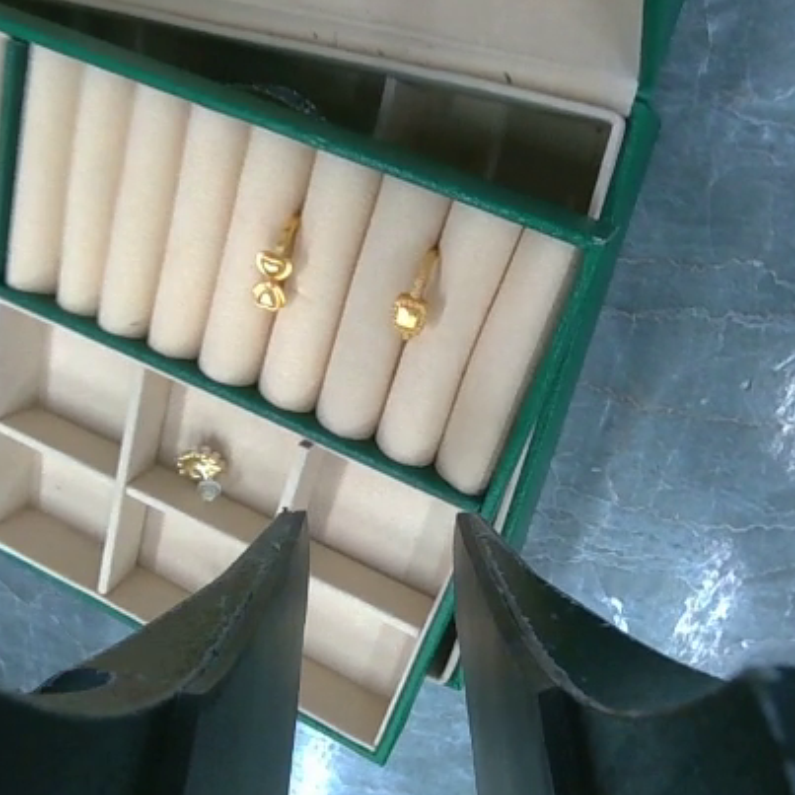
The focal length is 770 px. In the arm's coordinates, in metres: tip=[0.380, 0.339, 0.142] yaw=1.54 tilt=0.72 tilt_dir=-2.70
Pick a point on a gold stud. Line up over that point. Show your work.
Gold stud: at (200, 466)
Where the gripper would land: (443, 470)
Gap right in the picture ≈ -0.075 m
Gap up in the picture ≈ -0.009 m
Picture right, in the arm's axes = (cos(yaw), sin(yaw)) = (cos(1.54), sin(1.54)) = (0.031, 1.000)
Picture up, in the arm's axes = (-sin(yaw), cos(yaw)) = (-1.000, 0.031)
Move = gap right × picture right + gap up × picture up = -0.075 × (0.031, 1.000) + (-0.009) × (-1.000, 0.031) = (0.007, -0.075) m
Target = tip + move = (0.380, 0.339) + (0.007, -0.075) = (0.387, 0.264) m
Length of the move = √(0.007² + (-0.075)²) = 0.075 m
Lined up already (within 0.02 m)? 0.075 ≥ 0.02, so no
